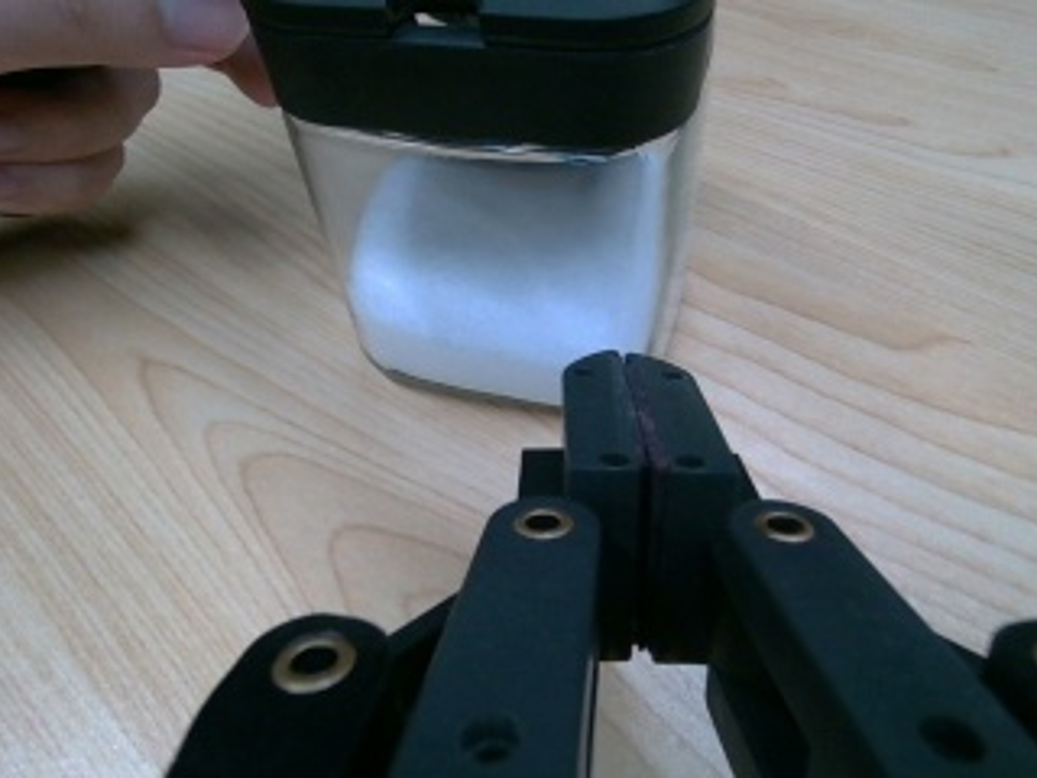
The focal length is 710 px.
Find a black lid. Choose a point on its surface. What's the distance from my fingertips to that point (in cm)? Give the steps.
Where the fingertips would meet: pixel (617, 443), depth ≈ 11.2 cm
Black lid: pixel (565, 72), depth ≈ 9.9 cm
Forward = object depth − fingertip depth = 9.9 − 11.2 = -1.3 cm
Right of the fingertips ≈ -0.8 cm
Down from the fingertips ≈ -5.3 cm
Straight-line distance = √(forward² + right² + down²) = √((-1.3)² + (-0.8)² + (-5.3)²) = 5.5 cm
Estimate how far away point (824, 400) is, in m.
0.158
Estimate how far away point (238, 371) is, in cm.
16.9
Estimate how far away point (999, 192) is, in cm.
20.8
